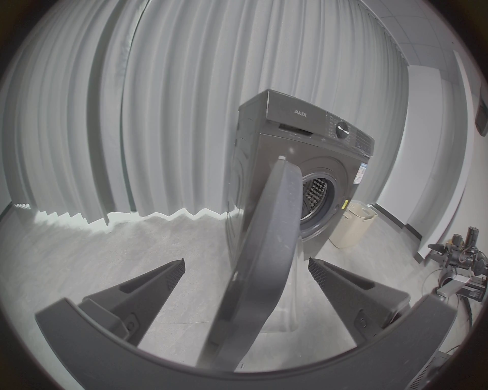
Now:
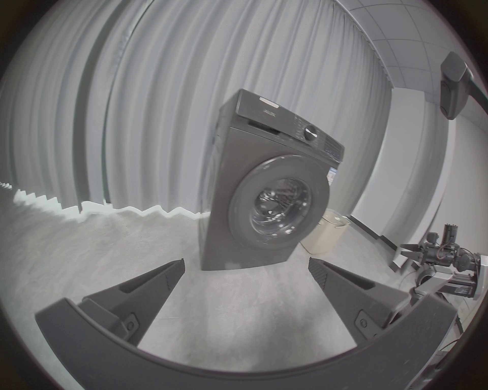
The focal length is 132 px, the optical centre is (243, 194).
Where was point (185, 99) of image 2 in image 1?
[200, 100]
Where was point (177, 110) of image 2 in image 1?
[193, 112]
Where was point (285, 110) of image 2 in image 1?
[315, 108]
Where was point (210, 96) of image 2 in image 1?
[225, 93]
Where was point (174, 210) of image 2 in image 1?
[200, 212]
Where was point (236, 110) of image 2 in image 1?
[266, 115]
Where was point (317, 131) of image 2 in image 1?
[348, 127]
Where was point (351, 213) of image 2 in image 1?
[376, 201]
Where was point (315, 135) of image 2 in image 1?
[347, 132]
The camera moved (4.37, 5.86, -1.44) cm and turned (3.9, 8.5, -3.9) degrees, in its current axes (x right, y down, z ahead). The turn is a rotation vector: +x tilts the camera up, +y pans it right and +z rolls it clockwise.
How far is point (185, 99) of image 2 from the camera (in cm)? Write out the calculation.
In image 1: (200, 100)
Lens distortion: too large to triangulate
Depth by eye ≈ 68.0 cm
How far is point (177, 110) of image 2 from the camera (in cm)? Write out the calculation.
In image 1: (193, 112)
Lens distortion: too large to triangulate
Depth by eye ≈ 68.4 cm
